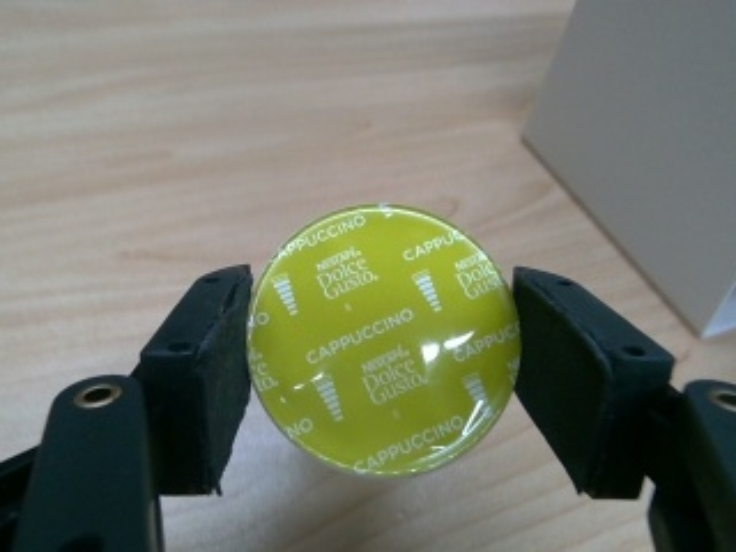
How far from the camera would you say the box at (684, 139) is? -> 182 millimetres, roughly.
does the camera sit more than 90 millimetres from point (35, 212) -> yes
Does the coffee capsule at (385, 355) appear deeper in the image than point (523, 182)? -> no
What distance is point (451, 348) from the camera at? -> The depth is 89 millimetres.
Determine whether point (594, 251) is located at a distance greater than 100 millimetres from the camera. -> yes
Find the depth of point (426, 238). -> 93 millimetres, roughly.
